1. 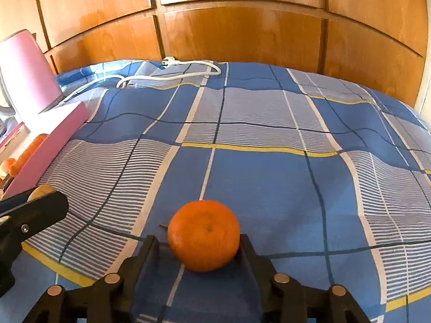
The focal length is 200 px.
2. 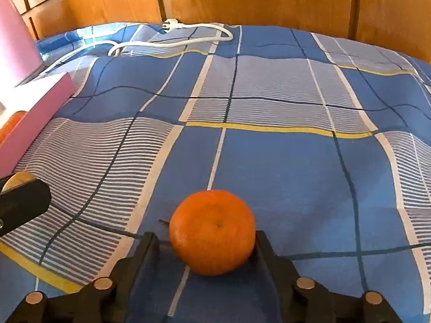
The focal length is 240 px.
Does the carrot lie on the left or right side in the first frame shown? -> left
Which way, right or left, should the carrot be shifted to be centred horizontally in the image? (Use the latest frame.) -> right
